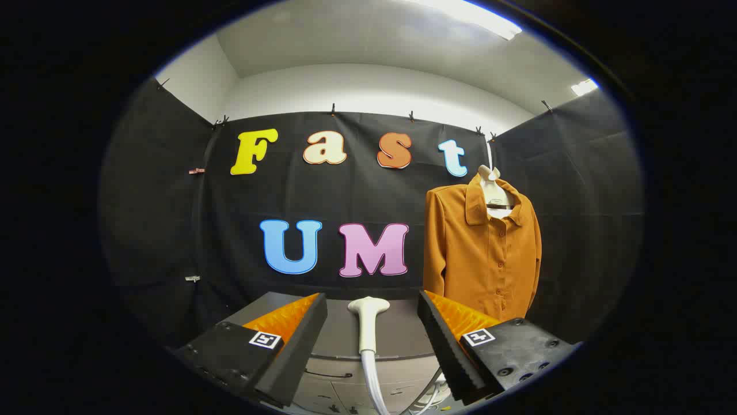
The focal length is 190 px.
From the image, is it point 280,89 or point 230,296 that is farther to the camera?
point 280,89

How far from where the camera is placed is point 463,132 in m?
1.165

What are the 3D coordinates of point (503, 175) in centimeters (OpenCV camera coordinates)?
(96.7, -33.7, 111.6)

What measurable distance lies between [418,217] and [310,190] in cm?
60.3

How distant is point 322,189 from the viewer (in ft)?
3.090

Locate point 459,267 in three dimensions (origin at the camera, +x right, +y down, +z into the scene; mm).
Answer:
(224, 151, 429)

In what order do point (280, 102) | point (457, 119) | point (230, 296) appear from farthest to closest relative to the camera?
1. point (457, 119)
2. point (280, 102)
3. point (230, 296)

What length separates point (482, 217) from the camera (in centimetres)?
43.7

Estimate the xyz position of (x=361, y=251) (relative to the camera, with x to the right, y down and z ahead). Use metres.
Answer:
(-0.053, 0.210, 0.953)

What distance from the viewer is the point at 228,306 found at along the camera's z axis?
0.762 metres

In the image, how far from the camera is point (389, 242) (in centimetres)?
98.2

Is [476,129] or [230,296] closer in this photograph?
[230,296]

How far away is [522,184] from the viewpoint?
3.069ft

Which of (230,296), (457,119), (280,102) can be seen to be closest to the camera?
(230,296)

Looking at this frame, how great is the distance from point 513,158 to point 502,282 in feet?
3.610

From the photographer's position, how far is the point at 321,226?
3.042ft

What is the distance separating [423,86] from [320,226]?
4.987 feet

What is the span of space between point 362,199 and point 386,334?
746 millimetres

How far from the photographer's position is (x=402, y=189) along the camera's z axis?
102.5 cm

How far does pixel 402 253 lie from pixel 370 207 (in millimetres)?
335

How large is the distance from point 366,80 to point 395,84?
0.785 ft

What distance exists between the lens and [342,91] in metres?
1.070
